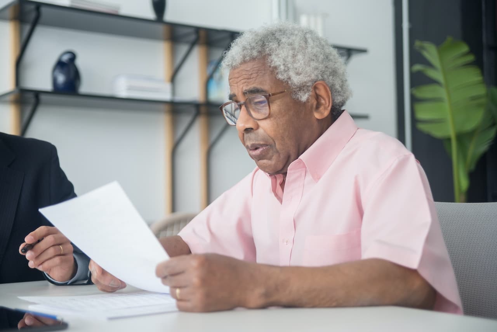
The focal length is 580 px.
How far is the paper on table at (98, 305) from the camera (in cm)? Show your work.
Opposite edges: (28, 309), (175, 303)
Physical size across the view ≈ 23.7 cm
Size in pixels = √((175 - 28)² + (309 - 303)²) = 147 px
Depth = focal length · physical size / size in pixels = 580 · 23.7 / 147 = 93.5 cm
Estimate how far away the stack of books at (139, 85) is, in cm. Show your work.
Opposite edges: (113, 85), (171, 89)
Physical size across the view ≈ 29.6 cm
Size in pixels = √((171 - 113)² + (89 - 85)²) = 58 px
Depth = focal length · physical size / size in pixels = 580 · 29.6 / 58 = 296.0 cm
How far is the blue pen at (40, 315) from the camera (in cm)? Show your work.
Opposite edges: (15, 309), (58, 318)
Physical size across the view ≈ 6.4 cm
Size in pixels = √((58 - 15)² + (318 - 309)²) = 44 px
Depth = focal length · physical size / size in pixels = 580 · 6.4 / 44 = 84.4 cm
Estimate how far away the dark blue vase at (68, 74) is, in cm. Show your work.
Opposite edges: (66, 50), (66, 93)
Physical size across the view ≈ 20.0 cm
Size in pixels = 93 - 50 = 43 px
Depth = focal length · physical size / size in pixels = 580 · 20.0 / 43 = 269.8 cm
